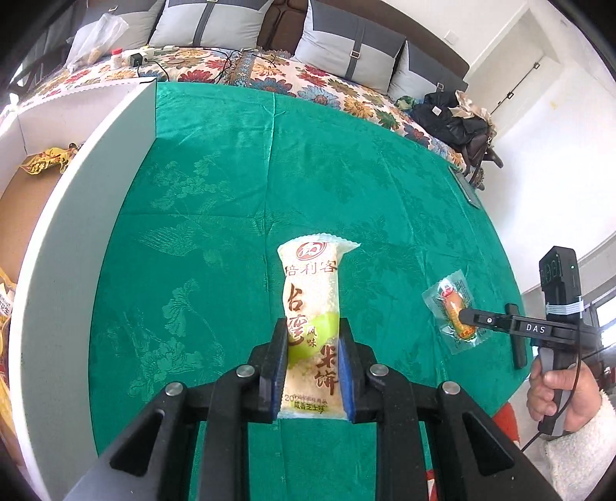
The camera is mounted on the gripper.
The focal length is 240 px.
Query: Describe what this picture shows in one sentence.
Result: A black gripper holds a long snack packet over a table with a green patterned cloth, with a white-sided box on the left, another gripper held by a hand on the right, and a sofa with a floral cover behind.
Query: How far does the camera sit from pixel <145, 196>?
Result: From the viewpoint of this photo, pixel <145, 196> is 21.8 centimetres away.
Query: how far pixel <145, 196> from the floral sofa cover at pixel <270, 73>
Result: Measured point to point, pixel <145, 196> and the floral sofa cover at pixel <270, 73> are 74.6 centimetres apart.
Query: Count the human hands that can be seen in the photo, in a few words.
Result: One hand
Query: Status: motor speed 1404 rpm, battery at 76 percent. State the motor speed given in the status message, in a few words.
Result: 1404 rpm
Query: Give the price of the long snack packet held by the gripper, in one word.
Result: Unknown
